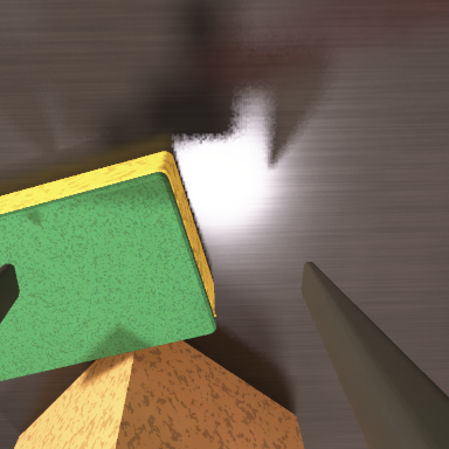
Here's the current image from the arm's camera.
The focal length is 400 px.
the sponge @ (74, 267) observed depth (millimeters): 144
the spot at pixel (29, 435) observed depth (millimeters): 214
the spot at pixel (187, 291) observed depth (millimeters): 149
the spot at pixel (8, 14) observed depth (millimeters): 138
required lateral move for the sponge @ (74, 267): left
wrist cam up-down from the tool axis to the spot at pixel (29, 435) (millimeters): down by 130
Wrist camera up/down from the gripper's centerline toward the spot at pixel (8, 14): up
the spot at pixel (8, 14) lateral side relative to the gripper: left
